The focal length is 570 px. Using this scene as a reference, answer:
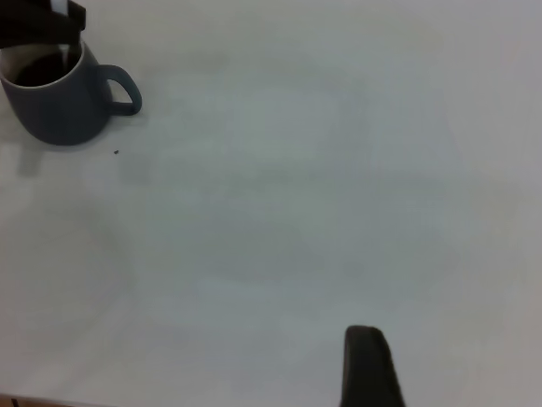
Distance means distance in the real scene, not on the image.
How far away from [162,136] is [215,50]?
132 millimetres

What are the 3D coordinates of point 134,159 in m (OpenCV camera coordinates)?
(-0.139, -0.045, 0.579)

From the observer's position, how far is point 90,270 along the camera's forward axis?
517 millimetres

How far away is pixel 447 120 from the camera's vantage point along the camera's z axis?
0.603m

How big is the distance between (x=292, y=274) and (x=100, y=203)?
0.200 m

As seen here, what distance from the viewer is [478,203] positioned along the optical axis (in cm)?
55.3

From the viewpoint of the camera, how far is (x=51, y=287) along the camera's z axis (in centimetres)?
50.8

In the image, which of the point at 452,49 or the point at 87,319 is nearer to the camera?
the point at 87,319

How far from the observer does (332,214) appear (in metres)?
0.547

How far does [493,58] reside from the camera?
64.9cm

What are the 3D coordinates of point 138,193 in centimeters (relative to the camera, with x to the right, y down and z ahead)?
(-13.1, -1.0, 55.8)

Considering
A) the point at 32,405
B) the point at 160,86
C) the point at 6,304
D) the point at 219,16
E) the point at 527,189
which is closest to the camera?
the point at 32,405

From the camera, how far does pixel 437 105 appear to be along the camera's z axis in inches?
24.19

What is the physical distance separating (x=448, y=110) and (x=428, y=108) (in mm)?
20

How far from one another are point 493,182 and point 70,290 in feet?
1.358

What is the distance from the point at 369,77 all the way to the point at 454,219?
19.1cm

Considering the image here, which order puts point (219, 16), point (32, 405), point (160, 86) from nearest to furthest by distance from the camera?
point (32, 405)
point (160, 86)
point (219, 16)

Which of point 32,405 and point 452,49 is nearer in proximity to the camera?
point 32,405

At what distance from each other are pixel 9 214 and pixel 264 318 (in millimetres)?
267

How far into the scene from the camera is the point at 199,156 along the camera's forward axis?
1.905 feet

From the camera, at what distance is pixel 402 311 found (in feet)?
1.633

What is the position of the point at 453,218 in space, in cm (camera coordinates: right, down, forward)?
(17.3, 1.5, 54.4)
